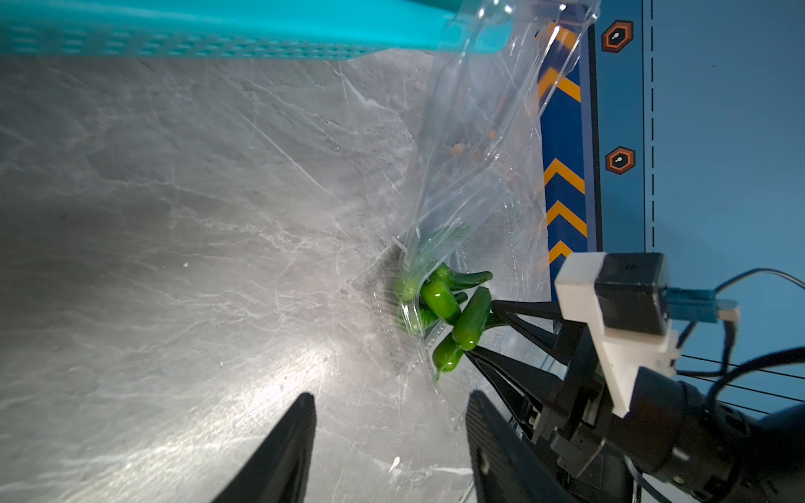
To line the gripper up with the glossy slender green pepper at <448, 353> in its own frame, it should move 4.9 centimetres to the right and 10.6 centimetres down.
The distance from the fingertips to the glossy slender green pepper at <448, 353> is 17.0 centimetres.
